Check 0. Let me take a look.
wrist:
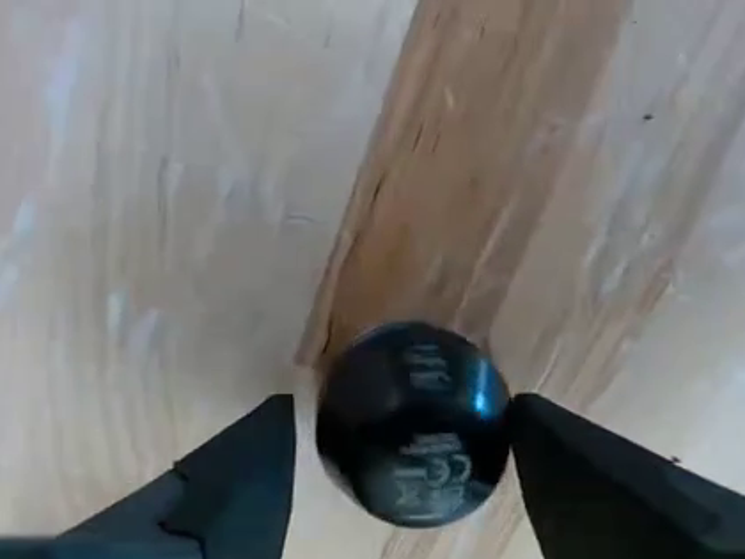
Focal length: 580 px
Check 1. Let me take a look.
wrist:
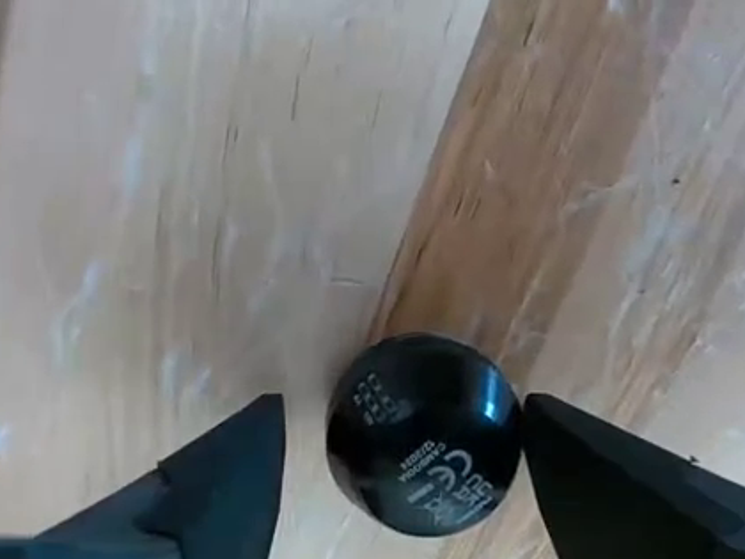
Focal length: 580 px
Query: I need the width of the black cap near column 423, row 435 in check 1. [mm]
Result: 34 millimetres
